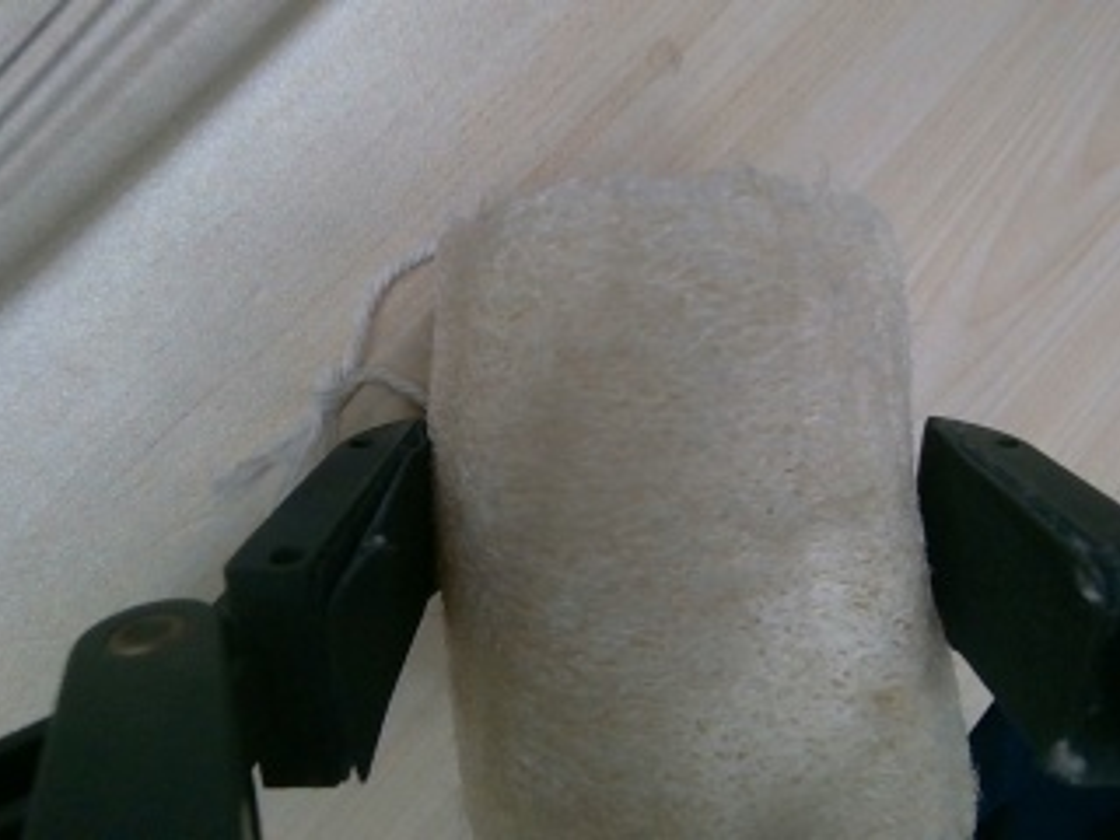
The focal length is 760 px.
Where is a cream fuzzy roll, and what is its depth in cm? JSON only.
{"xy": [708, 691], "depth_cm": 7.5}
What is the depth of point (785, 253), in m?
0.081
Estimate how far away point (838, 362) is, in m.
0.081
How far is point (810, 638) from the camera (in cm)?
7.6
